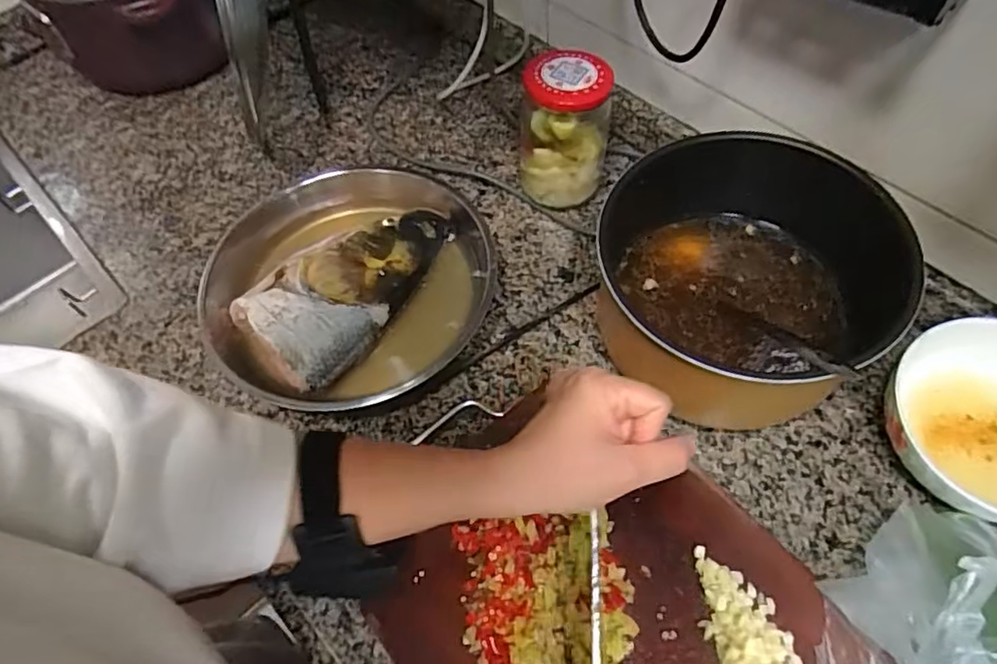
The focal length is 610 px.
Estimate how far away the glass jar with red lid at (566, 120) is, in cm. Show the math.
Edges: (569, 50), (564, 210)
True span ≈ 16.4 cm
Apparent span = √((569 - 564)² + (210 - 50)²) = 160 px
Depth = focal length · true span / apparent span = 610 · 16.4 / 160 = 62.5 cm
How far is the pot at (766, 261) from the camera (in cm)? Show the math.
Edges: (601, 281), (925, 281)
True span ≈ 27.9 cm
Apparent span = 925 - 601 = 324 px
Depth = focal length · true span / apparent span = 610 · 27.9 / 324 = 52.5 cm
